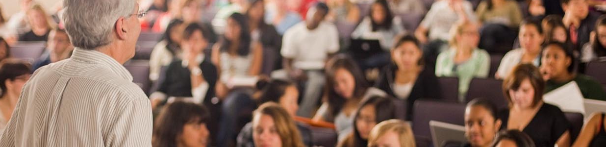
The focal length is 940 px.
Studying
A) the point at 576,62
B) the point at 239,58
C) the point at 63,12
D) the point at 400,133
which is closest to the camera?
the point at 63,12

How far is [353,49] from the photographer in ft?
23.3

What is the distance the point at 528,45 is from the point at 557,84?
765 millimetres

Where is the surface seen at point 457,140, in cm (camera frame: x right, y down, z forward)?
(68, 30, 408)

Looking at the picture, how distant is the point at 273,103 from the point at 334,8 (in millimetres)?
4611

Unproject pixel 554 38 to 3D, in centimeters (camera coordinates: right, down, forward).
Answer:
(152, -21, 563)

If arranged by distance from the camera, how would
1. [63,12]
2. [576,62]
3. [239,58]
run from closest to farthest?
[63,12] → [576,62] → [239,58]

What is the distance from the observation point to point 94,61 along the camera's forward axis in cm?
182

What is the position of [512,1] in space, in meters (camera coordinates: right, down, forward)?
(1.66, -0.57, 7.38)

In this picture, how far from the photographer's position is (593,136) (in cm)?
412

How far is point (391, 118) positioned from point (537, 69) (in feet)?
2.39

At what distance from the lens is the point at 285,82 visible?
17.0 ft

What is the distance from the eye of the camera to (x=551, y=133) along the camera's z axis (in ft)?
13.8

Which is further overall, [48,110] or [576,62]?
[576,62]

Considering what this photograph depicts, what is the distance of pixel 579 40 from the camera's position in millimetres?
6199

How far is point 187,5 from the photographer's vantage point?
7306 millimetres

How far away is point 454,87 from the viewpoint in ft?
17.6

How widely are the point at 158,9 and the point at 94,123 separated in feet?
24.0

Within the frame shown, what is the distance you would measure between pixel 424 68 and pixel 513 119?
1.17 meters

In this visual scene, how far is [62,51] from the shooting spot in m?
6.17

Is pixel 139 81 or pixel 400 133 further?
pixel 139 81

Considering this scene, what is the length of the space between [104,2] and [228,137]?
3978 millimetres

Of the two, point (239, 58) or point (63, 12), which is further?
point (239, 58)
